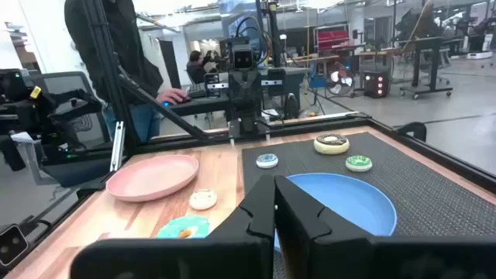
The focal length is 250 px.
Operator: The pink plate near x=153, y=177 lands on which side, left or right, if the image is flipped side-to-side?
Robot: right
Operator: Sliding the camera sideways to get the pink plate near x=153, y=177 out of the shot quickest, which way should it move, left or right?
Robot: right
